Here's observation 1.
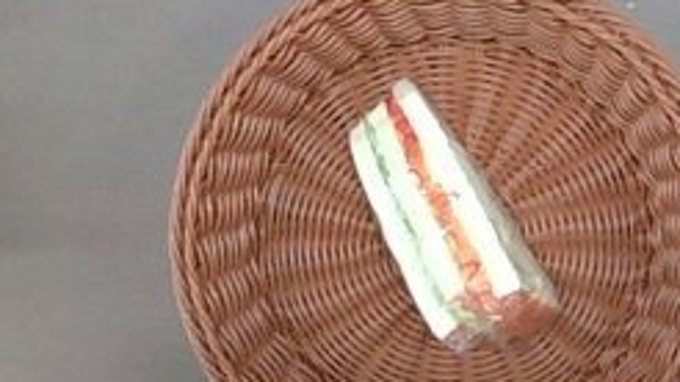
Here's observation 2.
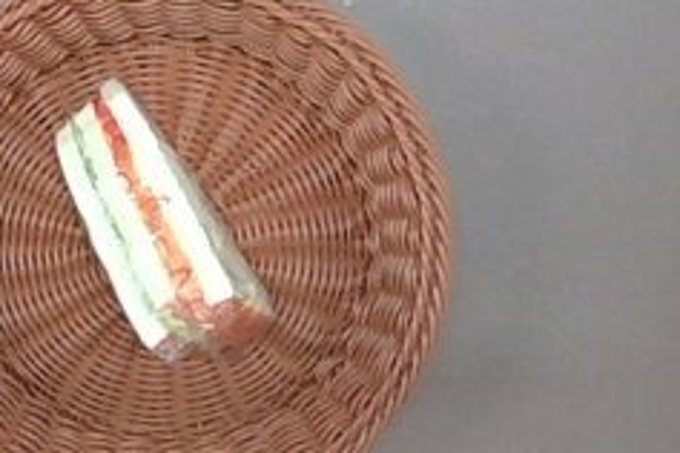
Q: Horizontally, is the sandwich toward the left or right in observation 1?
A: right
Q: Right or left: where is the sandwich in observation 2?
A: left
